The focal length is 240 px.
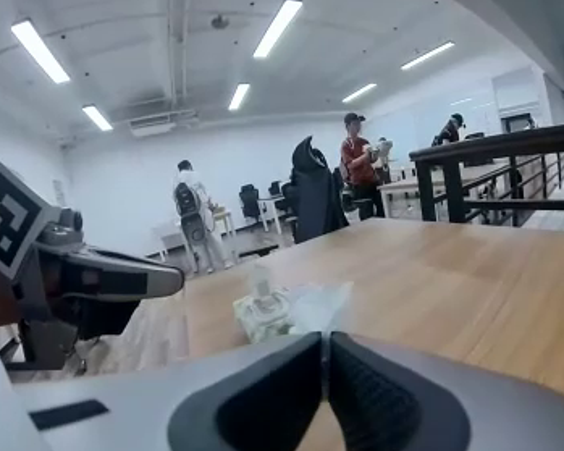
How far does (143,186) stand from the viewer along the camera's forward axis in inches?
200.37

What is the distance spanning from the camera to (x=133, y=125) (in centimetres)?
473.5

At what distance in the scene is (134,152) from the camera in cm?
498.0

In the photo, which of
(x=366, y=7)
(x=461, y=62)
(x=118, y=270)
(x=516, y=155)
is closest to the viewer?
(x=118, y=270)

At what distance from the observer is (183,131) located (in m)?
5.241

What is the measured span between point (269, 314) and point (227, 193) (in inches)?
214.71

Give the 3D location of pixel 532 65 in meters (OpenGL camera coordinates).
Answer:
(4.257, 2.843, -2.389)

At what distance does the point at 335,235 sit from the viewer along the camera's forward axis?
92.6cm

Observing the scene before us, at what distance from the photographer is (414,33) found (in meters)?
3.820

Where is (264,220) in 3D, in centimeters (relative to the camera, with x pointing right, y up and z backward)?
(-40.3, 10.7, -553.2)

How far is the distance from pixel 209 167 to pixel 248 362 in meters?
5.779

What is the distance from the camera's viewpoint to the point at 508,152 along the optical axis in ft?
1.808

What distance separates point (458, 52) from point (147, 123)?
669.0 centimetres

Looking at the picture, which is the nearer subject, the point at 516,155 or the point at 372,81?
the point at 516,155

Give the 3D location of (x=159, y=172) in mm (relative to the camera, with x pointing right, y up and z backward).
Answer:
(-2714, 1132, -5169)

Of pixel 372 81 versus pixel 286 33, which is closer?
pixel 286 33

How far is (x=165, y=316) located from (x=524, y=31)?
4.895 metres

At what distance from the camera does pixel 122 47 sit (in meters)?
2.831

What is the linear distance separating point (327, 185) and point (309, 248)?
337mm

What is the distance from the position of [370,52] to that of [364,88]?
99.3 cm

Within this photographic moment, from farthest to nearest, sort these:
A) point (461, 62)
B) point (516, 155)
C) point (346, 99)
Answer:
point (346, 99), point (461, 62), point (516, 155)

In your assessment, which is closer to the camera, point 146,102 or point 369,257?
point 369,257

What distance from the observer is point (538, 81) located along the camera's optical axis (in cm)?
243.7
